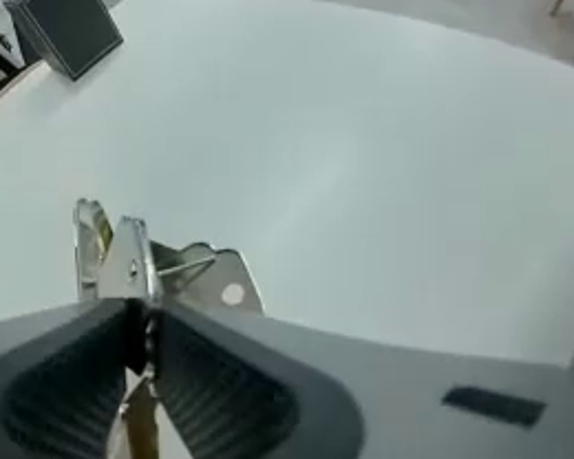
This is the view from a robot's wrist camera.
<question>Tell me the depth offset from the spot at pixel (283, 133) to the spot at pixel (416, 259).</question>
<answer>About -4.4cm.</answer>
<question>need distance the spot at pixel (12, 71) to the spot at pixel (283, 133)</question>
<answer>About 133.1cm.</answer>
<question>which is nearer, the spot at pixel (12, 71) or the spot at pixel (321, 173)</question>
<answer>The spot at pixel (321, 173).</answer>
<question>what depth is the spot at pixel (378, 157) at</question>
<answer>About 21.9cm.</answer>
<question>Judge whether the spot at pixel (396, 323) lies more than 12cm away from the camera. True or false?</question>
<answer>True.</answer>
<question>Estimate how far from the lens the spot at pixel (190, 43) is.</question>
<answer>About 30.0cm.</answer>
